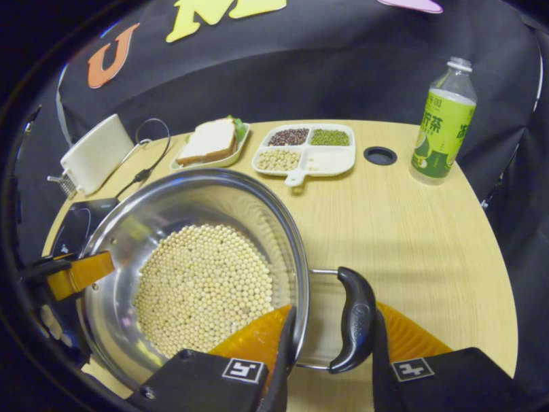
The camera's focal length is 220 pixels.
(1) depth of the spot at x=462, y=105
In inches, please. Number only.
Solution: 6.1
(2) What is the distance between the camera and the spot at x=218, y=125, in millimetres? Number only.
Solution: 421
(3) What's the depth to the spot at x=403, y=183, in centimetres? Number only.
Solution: 27.0
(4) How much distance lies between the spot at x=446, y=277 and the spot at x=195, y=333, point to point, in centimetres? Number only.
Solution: 27.1
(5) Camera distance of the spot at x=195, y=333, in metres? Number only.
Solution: 0.173
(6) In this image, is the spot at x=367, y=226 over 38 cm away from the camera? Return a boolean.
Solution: False
